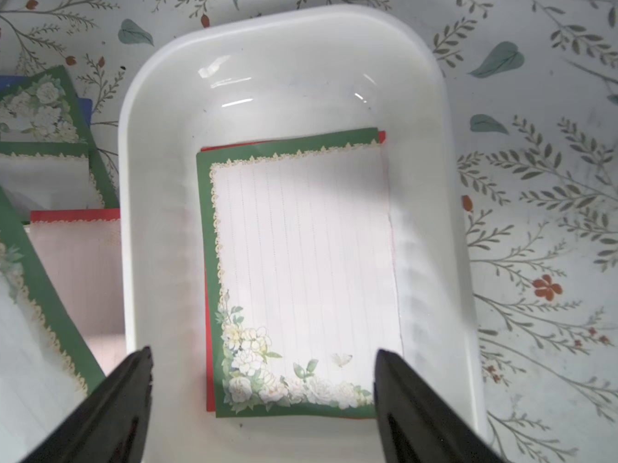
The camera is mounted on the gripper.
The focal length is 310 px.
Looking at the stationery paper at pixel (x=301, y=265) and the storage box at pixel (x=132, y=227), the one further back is the stationery paper.
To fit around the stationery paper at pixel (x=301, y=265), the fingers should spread 0.125 m.
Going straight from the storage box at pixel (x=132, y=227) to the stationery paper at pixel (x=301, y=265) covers 0.107 m.
